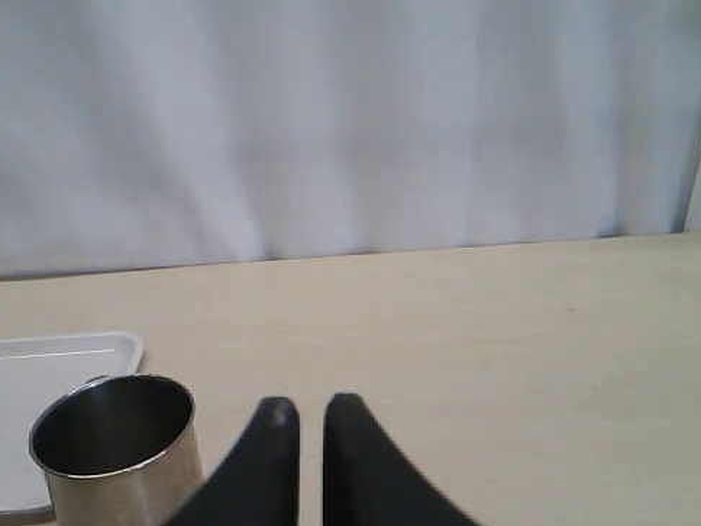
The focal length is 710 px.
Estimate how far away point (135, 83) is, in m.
0.648
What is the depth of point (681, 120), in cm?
65.0
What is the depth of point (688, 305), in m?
0.573
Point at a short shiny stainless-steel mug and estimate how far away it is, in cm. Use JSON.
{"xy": [116, 447], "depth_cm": 40.9}
